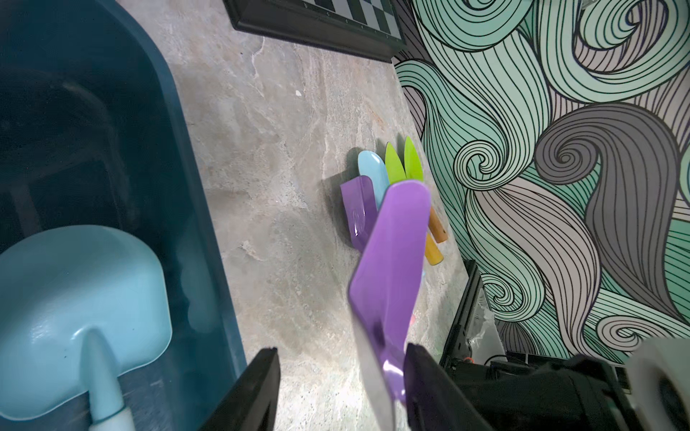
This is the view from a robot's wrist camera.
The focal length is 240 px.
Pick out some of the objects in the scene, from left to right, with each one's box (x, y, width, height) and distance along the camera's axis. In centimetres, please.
dark blue plastic bin: [0, 0, 246, 431]; 15.3 cm
purple plastic block: [340, 176, 38, 76]; 32.1 cm
light blue spoon: [358, 150, 32, 59]; 34.6 cm
green toy knife: [385, 142, 58, 123]; 40.2 cm

